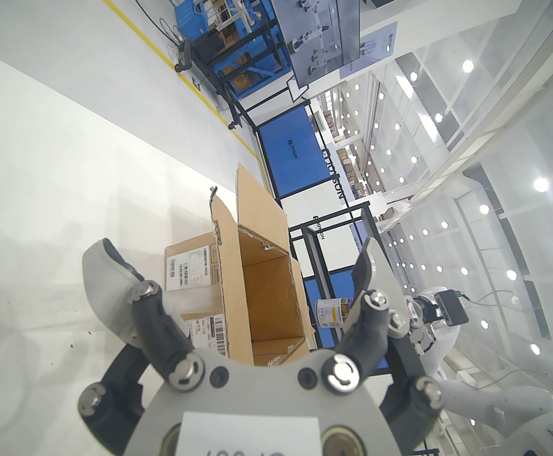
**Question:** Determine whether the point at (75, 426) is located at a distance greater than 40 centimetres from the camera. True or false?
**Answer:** false

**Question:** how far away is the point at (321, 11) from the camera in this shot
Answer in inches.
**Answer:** 73.9 inches

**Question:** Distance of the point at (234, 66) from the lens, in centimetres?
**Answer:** 269.6 centimetres

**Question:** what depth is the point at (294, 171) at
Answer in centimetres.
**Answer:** 350.1 centimetres

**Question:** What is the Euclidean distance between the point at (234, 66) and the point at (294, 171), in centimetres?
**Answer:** 170.8 centimetres

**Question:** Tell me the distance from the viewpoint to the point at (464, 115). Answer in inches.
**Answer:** 150.7 inches

